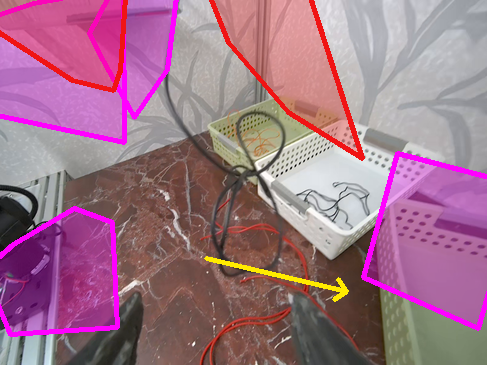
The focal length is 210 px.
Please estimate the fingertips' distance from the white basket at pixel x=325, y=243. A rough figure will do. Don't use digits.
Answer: Twelve inches.
